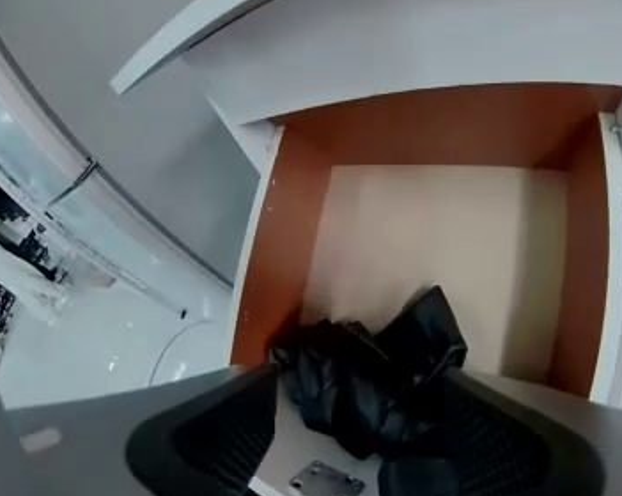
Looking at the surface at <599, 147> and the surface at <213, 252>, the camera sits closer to the surface at <599, 147>.
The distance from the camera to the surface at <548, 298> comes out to 0.18 m.
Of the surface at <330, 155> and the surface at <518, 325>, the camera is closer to the surface at <518, 325>.
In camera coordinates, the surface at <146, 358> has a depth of 1.13 m.
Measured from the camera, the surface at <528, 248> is 0.20 m away.
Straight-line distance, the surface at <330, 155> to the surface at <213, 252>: 0.46 m.
